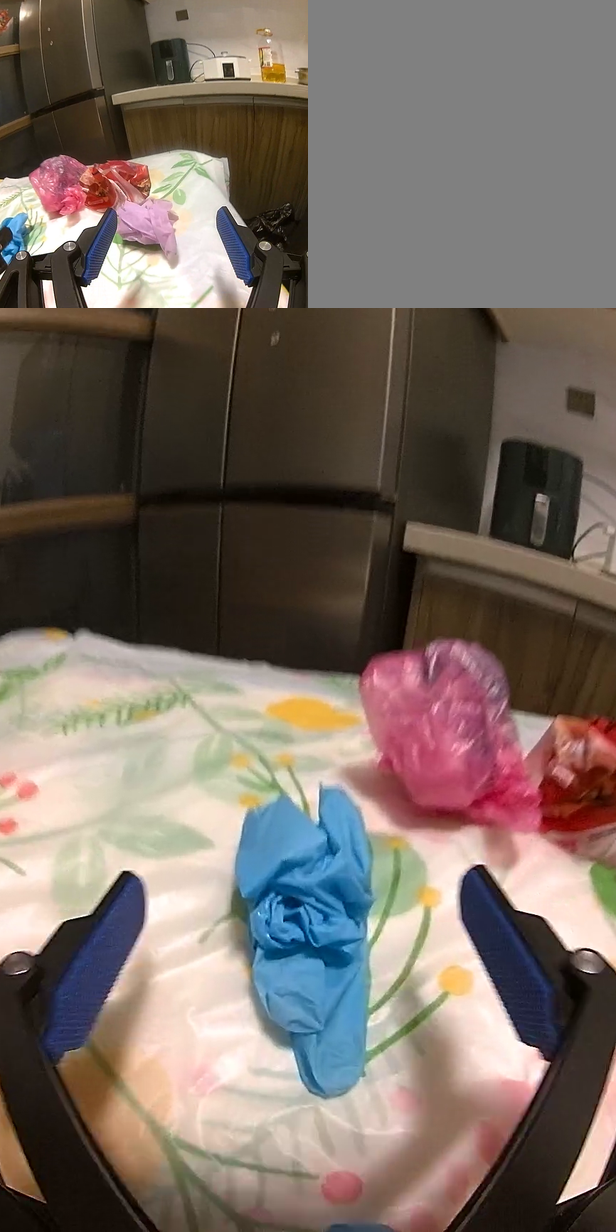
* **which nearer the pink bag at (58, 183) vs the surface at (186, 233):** surface at (186, 233)
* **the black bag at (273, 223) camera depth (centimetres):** 62.6
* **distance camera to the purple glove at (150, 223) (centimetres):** 16.9
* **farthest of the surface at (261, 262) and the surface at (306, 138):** surface at (306, 138)
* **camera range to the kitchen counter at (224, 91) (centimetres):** 62.5
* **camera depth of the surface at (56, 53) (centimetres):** 71.6
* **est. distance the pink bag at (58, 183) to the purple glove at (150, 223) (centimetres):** 16.4
